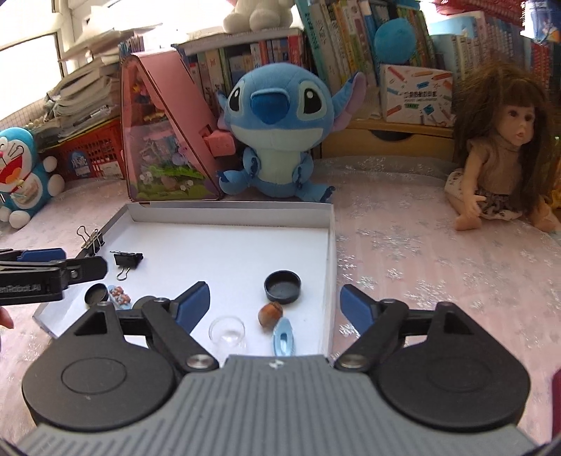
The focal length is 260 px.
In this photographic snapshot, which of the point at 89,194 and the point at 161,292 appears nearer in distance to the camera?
the point at 161,292

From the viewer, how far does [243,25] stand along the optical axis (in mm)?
364

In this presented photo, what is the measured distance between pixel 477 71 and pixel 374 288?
309 mm

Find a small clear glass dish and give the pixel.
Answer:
(227, 333)

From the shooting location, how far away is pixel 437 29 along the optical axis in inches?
12.38

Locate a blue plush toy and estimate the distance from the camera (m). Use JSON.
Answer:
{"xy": [277, 129], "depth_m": 0.304}

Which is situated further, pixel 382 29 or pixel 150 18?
pixel 150 18

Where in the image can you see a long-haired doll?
(505, 147)

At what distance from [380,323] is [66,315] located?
0.325 m

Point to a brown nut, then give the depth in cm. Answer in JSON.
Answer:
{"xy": [270, 314], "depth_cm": 20.7}

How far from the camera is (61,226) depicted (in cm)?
38.5

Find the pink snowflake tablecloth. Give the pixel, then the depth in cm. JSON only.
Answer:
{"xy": [438, 266], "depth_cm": 24.2}

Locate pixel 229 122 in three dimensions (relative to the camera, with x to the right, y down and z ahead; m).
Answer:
(-0.066, -0.138, 0.337)

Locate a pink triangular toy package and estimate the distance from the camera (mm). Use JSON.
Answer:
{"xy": [164, 140], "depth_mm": 359}

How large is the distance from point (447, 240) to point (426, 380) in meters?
0.285

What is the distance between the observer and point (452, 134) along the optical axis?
33.3cm

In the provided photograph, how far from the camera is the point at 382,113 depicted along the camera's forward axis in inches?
15.03

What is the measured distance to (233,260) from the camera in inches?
11.08

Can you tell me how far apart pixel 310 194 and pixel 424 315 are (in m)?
0.274

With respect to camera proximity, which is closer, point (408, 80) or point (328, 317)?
point (328, 317)

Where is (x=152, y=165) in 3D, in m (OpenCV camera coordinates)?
(-0.203, -0.094, 0.384)

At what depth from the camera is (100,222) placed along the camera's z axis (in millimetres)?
374

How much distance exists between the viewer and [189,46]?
1.202 ft
